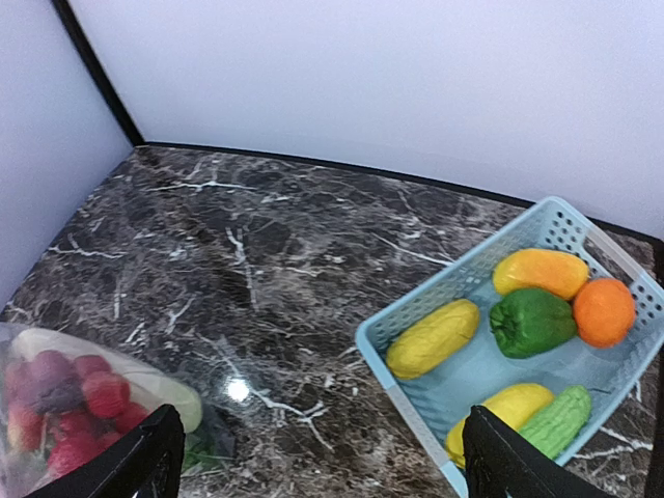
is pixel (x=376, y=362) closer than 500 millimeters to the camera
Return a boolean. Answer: true
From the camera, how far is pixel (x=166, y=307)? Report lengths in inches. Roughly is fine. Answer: 19 inches
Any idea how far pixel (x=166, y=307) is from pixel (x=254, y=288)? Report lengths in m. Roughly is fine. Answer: 0.14 meters
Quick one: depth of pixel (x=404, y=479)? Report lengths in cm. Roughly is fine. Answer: 29 centimeters
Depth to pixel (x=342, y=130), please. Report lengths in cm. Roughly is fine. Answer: 55 centimeters
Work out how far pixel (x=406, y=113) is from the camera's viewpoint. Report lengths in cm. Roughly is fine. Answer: 48 centimeters
